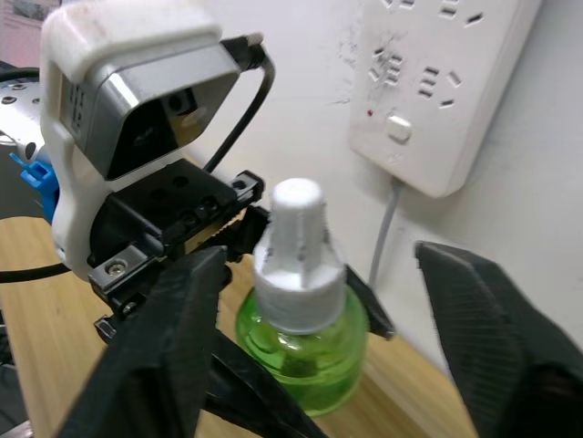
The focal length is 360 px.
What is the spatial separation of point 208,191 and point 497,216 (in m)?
0.184

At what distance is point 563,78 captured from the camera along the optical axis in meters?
0.170

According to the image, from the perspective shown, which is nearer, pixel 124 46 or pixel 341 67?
pixel 124 46

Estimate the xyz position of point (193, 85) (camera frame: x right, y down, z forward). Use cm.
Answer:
(-2.8, -3.8, 9.9)

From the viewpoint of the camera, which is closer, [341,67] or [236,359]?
[236,359]

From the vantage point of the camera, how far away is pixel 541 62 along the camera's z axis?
0.174 metres

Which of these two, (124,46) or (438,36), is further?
(438,36)

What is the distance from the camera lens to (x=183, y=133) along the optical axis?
12.5cm

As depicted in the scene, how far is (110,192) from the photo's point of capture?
13.9 cm

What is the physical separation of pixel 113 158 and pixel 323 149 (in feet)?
0.795

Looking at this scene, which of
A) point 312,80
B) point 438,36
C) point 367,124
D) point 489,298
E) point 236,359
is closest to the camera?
point 489,298

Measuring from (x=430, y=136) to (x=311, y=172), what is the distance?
16.5cm

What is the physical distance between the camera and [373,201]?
0.999 feet

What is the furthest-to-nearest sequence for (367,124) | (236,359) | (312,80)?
(312,80) → (367,124) → (236,359)

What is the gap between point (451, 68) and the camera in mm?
176

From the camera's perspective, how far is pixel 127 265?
12.3 centimetres

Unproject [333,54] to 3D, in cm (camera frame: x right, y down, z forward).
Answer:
(3.3, -13.2, 27.9)

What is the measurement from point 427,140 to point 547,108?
0.059 meters

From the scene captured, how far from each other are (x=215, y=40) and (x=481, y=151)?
178mm

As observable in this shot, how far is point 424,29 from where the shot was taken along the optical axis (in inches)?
7.03

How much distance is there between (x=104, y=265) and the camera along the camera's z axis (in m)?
0.122

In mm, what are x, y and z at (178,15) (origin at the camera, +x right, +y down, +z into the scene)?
(-32, -58, 99)

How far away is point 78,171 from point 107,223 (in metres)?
0.024
